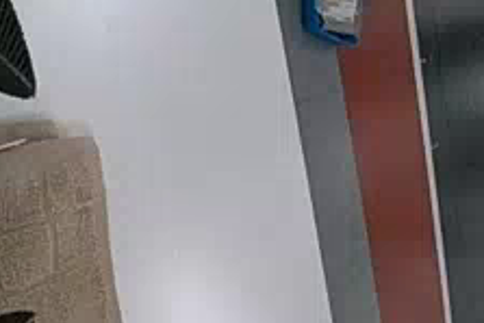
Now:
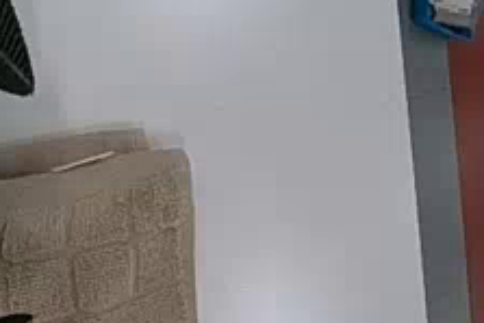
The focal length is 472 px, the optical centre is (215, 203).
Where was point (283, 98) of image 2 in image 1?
[181, 91]
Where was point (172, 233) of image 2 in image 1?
[86, 213]
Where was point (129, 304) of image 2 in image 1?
[50, 281]
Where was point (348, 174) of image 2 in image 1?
[245, 158]
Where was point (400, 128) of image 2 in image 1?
[288, 117]
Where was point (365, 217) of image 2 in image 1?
[264, 197]
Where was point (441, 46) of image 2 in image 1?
[331, 52]
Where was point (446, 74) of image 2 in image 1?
[337, 78]
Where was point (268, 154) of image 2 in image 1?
[171, 142]
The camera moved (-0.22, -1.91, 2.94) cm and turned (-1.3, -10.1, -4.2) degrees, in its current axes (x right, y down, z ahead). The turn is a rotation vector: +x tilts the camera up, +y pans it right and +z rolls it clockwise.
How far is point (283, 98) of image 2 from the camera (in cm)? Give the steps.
Same point in image 1: (181, 91)
Lens distortion: small
With the camera's turn undone = (181, 91) rotated by (1.3, 10.1, 4.2) degrees = (273, 80)
Disparity in y = 80 - 98 = -18 px
Pixels from centre = 80 - 203 = -123 px
Depth = (focal length · move down - pixels from centre · move ahead) / disparity = (472 · (-1.91) - (-123) · 2.94) / (-18) = (-901.52 - (-361.62)) / (-18) = -539.9 / (-18) = 30.0 cm
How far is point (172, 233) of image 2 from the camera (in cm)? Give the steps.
Same point in image 1: (86, 213)
Lens distortion: small
With the camera's turn undone = (86, 213) rotated by (1.3, 10.1, 4.2) degrees = (172, 196)
Disparity in y = 196 - 233 = -37 px
Pixels from centre = 196 - 203 = -7 px
Depth = (focal length · move down - pixels from centre · move ahead) / disparity = (472 · (-1.91) - (-7) · 2.94) / (-37) = (-901.52 - (-20.58)) / (-37) = -880.94 / (-37) = 23.8 cm
